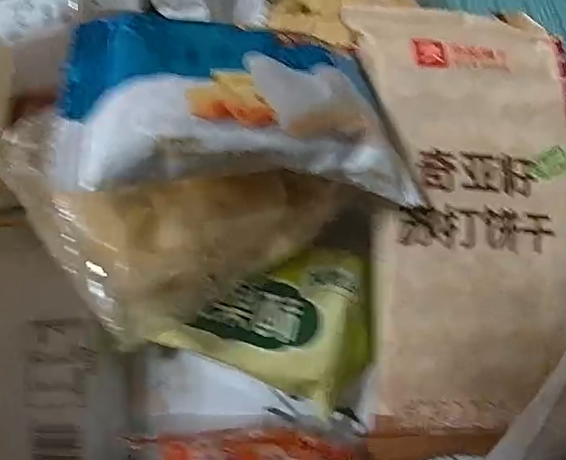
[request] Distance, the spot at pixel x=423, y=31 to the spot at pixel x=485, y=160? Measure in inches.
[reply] 1.5
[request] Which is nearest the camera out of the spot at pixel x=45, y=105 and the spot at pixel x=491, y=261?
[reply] spot at pixel x=491, y=261
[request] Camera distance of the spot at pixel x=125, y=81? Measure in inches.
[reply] 3.6
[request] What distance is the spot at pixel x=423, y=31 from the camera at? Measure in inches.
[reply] 5.1
